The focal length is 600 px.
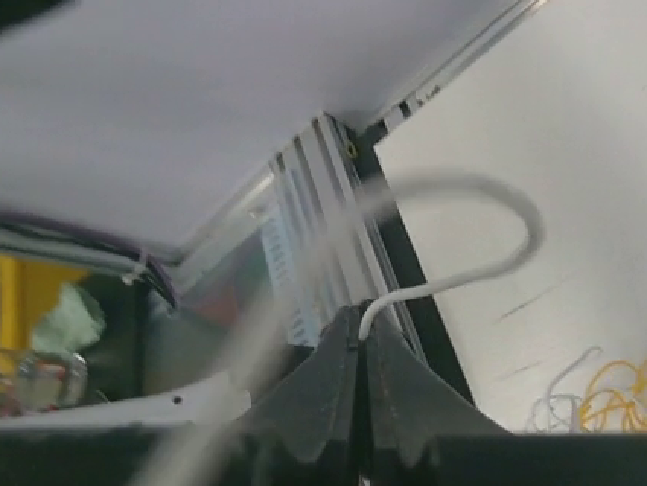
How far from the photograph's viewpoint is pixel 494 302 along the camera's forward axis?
0.437 meters

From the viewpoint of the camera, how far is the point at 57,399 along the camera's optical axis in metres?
0.809

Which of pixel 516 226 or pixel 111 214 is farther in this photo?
pixel 111 214

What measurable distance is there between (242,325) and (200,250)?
0.429ft

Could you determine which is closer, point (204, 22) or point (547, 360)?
point (547, 360)

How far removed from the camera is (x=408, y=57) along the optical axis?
1.911 feet

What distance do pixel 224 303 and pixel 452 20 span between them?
1.244 ft

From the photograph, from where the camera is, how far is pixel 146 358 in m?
0.755

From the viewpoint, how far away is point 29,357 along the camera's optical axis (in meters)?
0.789

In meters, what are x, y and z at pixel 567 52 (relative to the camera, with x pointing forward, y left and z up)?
(0.438, -0.185, 0.145)

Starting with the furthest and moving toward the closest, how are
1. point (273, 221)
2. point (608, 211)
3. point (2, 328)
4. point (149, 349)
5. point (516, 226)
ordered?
point (2, 328), point (149, 349), point (273, 221), point (516, 226), point (608, 211)

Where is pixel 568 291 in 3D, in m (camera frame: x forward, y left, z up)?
(0.399, -0.170, -0.034)

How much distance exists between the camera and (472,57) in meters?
0.519

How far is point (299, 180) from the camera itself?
62.3 centimetres

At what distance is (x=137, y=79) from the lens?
529 millimetres

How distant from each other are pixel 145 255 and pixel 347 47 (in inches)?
13.89

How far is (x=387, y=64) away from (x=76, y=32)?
27.8cm

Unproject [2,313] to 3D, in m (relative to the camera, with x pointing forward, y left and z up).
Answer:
(2.173, 1.131, -0.248)

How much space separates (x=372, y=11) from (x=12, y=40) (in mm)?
291

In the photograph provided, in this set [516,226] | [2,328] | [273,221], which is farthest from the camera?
[2,328]

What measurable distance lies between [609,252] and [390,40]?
0.295m

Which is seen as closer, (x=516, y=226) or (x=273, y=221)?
(x=516, y=226)

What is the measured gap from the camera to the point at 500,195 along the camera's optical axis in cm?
45.4
